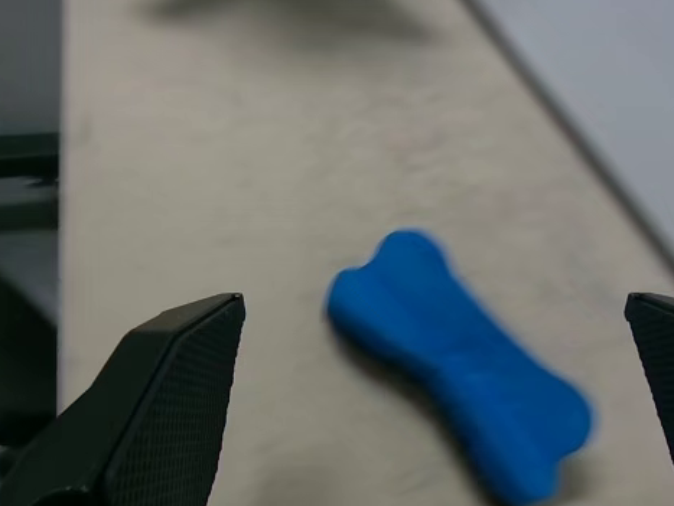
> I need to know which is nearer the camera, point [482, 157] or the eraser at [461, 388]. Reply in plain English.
Between point [482, 157] and the eraser at [461, 388], the one that comes first in depth is the eraser at [461, 388].
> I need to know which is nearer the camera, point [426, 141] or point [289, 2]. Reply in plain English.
Between point [426, 141] and point [289, 2], the one that comes first in depth is point [426, 141].
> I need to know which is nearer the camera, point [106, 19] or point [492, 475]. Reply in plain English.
Between point [106, 19] and point [492, 475], the one that comes first in depth is point [492, 475].
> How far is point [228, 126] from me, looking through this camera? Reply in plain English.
The range from the camera to point [228, 126] is 7.8 inches.
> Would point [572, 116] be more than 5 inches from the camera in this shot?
yes
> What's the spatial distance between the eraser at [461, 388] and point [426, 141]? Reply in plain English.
The Euclidean distance from the eraser at [461, 388] to point [426, 141] measures 3.8 inches.
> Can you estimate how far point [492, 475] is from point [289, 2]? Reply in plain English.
The direct distance between point [289, 2] and point [492, 475] works out to 7.8 inches.
